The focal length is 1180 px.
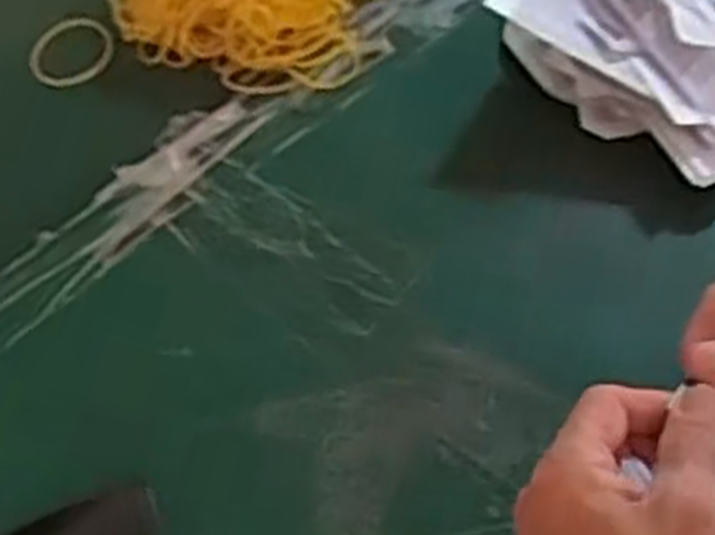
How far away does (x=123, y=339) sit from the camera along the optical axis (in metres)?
0.638

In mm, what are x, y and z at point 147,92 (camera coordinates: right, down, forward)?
(-126, -105, 755)

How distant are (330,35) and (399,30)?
4.5 cm

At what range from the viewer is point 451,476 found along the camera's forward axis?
0.558m

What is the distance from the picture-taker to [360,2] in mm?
791

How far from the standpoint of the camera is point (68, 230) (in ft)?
2.297

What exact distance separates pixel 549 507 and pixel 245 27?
16.83 inches

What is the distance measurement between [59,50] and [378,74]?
0.214m

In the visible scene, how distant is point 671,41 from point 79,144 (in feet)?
1.213

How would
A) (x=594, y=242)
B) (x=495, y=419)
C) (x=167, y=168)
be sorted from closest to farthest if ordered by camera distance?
(x=495, y=419) < (x=594, y=242) < (x=167, y=168)

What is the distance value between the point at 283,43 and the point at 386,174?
12.1 centimetres

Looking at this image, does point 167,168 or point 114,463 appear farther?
point 167,168

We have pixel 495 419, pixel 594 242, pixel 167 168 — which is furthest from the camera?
pixel 167 168

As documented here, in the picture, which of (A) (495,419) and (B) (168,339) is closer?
(A) (495,419)

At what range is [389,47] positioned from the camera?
2.499 ft

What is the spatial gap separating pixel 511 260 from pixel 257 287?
13.9cm

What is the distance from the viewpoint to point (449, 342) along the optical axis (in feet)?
1.970

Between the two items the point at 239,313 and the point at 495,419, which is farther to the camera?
the point at 239,313

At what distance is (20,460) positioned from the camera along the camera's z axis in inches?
23.56

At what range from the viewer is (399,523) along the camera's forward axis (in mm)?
544

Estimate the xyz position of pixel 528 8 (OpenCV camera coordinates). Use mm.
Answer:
(99, -148, 687)

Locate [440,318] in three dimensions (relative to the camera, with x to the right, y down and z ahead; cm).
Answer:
(4.4, 2.6, 61.1)

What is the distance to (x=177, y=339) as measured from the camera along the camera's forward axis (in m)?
0.635
